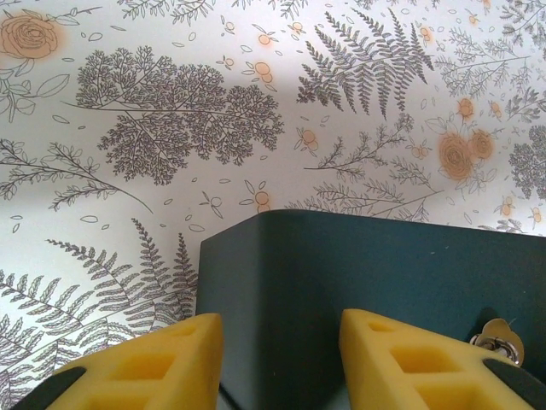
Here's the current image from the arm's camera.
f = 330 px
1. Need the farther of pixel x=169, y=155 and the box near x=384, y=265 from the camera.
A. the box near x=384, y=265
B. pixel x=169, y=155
B
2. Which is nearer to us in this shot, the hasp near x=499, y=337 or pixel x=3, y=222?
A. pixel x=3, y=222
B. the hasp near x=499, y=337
B
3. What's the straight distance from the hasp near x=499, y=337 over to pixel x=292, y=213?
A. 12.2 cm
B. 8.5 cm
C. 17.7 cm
B
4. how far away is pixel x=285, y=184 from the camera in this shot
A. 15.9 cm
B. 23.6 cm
B
